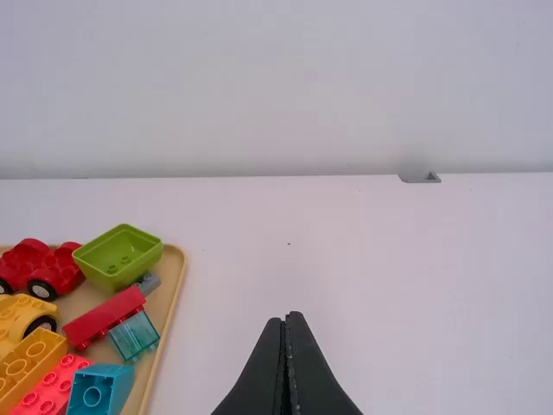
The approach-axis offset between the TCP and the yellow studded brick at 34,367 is 10.1 cm.
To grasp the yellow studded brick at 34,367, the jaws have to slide left.
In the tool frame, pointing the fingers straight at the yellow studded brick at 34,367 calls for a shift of 18.5 cm left and 14.0 cm down.
